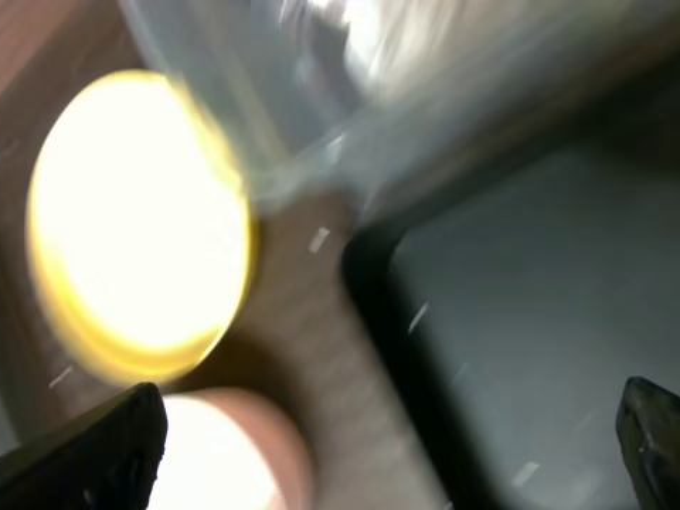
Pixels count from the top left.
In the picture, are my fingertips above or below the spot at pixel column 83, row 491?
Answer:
Above
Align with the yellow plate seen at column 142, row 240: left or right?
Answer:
Left
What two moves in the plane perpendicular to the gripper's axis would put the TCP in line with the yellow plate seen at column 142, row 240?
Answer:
Left by 157 mm; down by 45 mm
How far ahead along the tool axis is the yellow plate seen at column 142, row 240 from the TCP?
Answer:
Approx. 201 mm
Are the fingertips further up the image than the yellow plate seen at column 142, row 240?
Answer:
No
